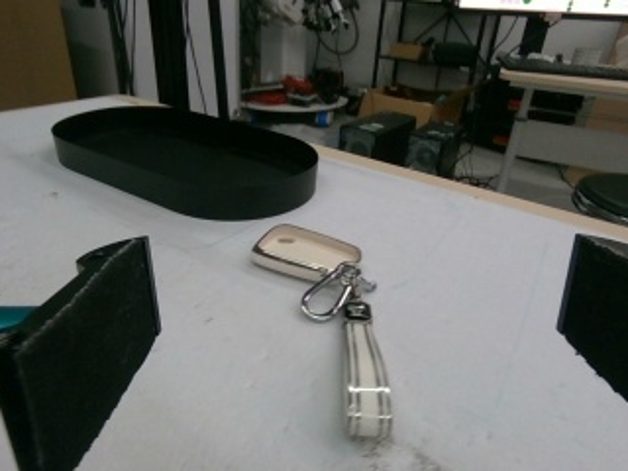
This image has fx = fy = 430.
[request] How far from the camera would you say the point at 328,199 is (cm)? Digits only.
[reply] 39
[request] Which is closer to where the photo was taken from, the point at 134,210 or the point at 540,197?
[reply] point at 134,210
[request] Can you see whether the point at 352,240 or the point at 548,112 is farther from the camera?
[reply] point at 548,112
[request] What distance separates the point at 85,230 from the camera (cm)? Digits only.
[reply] 31
